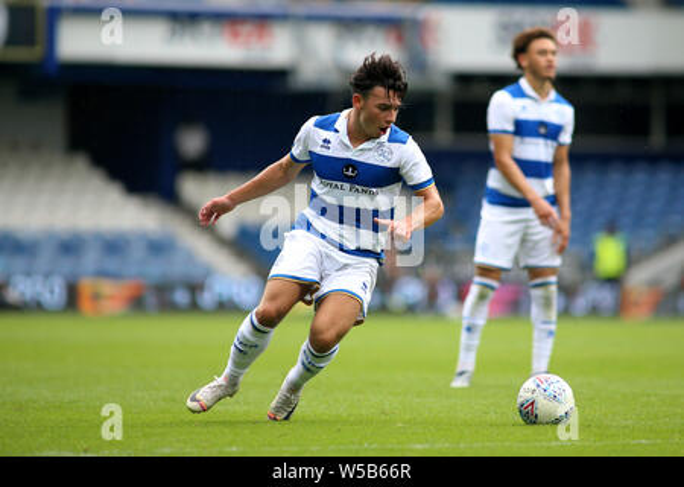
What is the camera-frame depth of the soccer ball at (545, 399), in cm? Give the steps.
Opposite edges: (516, 401), (575, 401)
Actual span across the line of sight ≈ 35.2 cm
Span in pixels = 575 - 516 = 59 px
Focal length ≈ 2280 px
Distance = focal length × actual span / span in pixels = 2280 × 35.2 / 59 = 1360.3 cm
